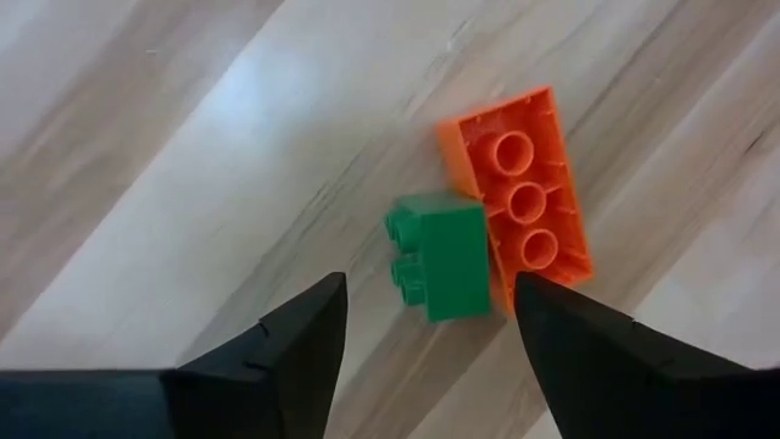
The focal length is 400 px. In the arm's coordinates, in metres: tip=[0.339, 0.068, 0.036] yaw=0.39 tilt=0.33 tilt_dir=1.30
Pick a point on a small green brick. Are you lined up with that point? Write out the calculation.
Small green brick: pixel (441, 257)
Where the gripper would land: (426, 289)
Gap right in the image ≈ 0.004 m
Gap up in the image ≈ 0.009 m
Image right, in the arm's axes = (cos(yaw), sin(yaw)) = (cos(0.39), sin(0.39)) = (0.925, 0.380)
Image up, in the arm's axes = (-sin(yaw), cos(yaw)) = (-0.380, 0.925)
Move = gap right × image right + gap up × image up = 0.004 × (0.925, 0.380) + 0.009 × (-0.380, 0.925) = (0.000, 0.010) m
Goal = tip + move = (0.339, 0.068) + (0.000, 0.010) = (0.339, 0.078) m
Length of the move = √(0.000² + 0.010²) = 0.010 m
Lined up (within 0.02 m)? 0.010 < 0.02, so yes
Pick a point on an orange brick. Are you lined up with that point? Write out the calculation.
Orange brick: pixel (518, 199)
Where the gripper would land: (426, 289)
Gap right in the image ≈ 0.033 m
Gap up in the image ≈ 0.025 m
Image right, in the arm's axes = (cos(yaw), sin(yaw)) = (cos(0.39), sin(0.39)) = (0.925, 0.380)
Image up, in the arm's axes = (-sin(yaw), cos(yaw)) = (-0.380, 0.925)
Move = gap right × image right + gap up × image up = 0.033 × (0.925, 0.380) + 0.025 × (-0.380, 0.925) = (0.021, 0.036) m
Goal = tip + move = (0.339, 0.068) + (0.021, 0.036) = (0.360, 0.104) m
Length of the move = √(0.021² + 0.036²) = 0.042 m
Lined up (within 0.02 m)? 0.042 ≥ 0.02, so no
